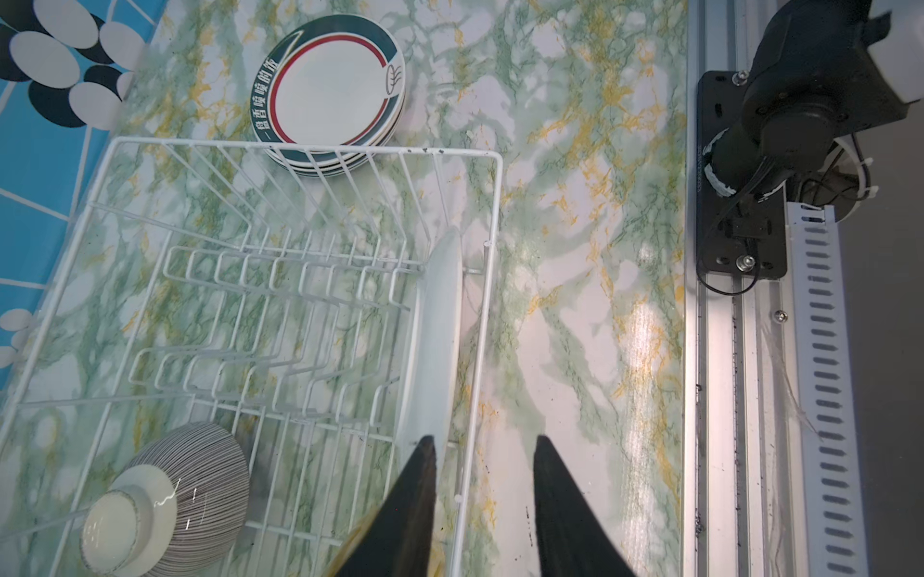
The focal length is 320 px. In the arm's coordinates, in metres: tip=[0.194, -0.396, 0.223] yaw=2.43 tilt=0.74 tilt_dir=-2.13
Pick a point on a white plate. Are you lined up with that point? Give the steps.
White plate: pixel (428, 391)
Where the gripper would land if lowered straight down: (509, 392)
Error right in the image ≈ -0.032 m
Error up in the image ≈ 0.012 m
Image right, in the arm's axes = (cos(yaw), sin(yaw)) = (cos(2.43), sin(2.43)) = (-0.757, 0.653)
Image up, in the arm's axes = (-sin(yaw), cos(yaw)) = (-0.653, -0.757)
Move = error right × image right + error up × image up = -0.032 × (-0.757, 0.653) + 0.012 × (-0.653, -0.757) = (0.016, -0.030) m
Goal = tip + move = (0.194, -0.396) + (0.016, -0.030) = (0.210, -0.426) m
Length of the move = √(0.016² + (-0.030)²) = 0.034 m
Lined up (within 0.02 m)? 0.034 ≥ 0.02, so no
